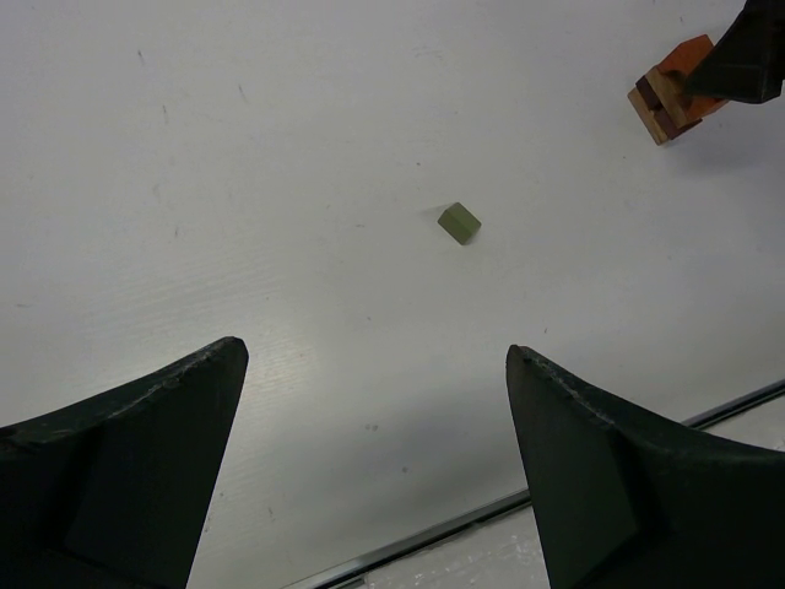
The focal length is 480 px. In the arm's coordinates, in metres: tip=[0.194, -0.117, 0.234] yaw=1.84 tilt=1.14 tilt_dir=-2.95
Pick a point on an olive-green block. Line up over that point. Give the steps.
Olive-green block: at (456, 220)
Where the gripper would land: (332, 392)
Gap right in the image ≈ 0.096 m
Gap up in the image ≈ 0.141 m
Image right, in the arm's axes = (cos(yaw), sin(yaw)) = (cos(1.84), sin(1.84)) = (-0.266, 0.964)
Image up, in the arm's axes = (-sin(yaw), cos(yaw)) = (-0.964, -0.266)
Move = gap right × image right + gap up × image up = 0.096 × (-0.266, 0.964) + 0.141 × (-0.964, -0.266) = (-0.161, 0.055) m
New position = tip + move = (0.194, -0.117) + (-0.161, 0.055) = (0.033, -0.062) m
Length of the move = √((-0.161)² + 0.055²) = 0.170 m
Lined up before moving (within 0.02 m)? 0.170 ≥ 0.02, so no
